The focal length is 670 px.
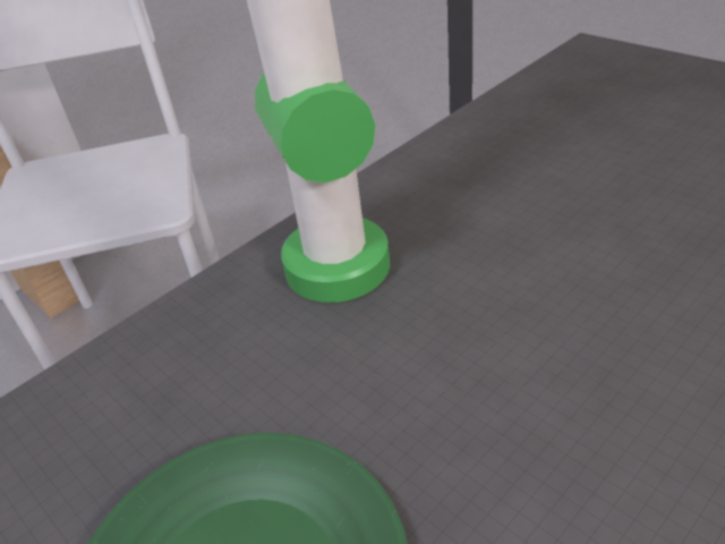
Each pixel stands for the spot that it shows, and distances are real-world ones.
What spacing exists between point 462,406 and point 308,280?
0.199m

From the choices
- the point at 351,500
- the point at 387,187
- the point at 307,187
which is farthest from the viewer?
the point at 387,187

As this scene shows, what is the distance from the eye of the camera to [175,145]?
5.303 feet

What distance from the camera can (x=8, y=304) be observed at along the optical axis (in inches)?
54.67

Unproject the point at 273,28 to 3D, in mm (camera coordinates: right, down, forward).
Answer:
(-69, -189, 521)

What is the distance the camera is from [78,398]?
24.19 inches

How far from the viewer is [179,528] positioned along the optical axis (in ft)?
1.631

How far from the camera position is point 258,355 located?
63.3 centimetres

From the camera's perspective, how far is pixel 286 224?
2.600 ft

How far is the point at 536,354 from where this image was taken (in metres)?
0.598

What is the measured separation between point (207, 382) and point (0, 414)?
19.0 centimetres

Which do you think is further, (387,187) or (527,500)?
(387,187)

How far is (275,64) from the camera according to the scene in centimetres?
54.3

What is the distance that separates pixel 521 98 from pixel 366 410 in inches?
23.58

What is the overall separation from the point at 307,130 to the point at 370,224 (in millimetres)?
180

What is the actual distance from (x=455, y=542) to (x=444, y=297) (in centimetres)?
25.7

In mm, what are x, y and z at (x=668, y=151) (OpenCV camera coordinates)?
(380, -150, 829)

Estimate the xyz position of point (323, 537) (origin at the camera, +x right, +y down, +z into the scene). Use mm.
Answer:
(-28, 191, 481)

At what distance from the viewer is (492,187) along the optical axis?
808mm

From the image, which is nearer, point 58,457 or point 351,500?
point 351,500

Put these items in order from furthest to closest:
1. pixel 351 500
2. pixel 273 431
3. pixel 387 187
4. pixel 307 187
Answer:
pixel 387 187
pixel 307 187
pixel 273 431
pixel 351 500

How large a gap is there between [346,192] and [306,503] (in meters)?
0.281

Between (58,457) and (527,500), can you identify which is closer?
(527,500)
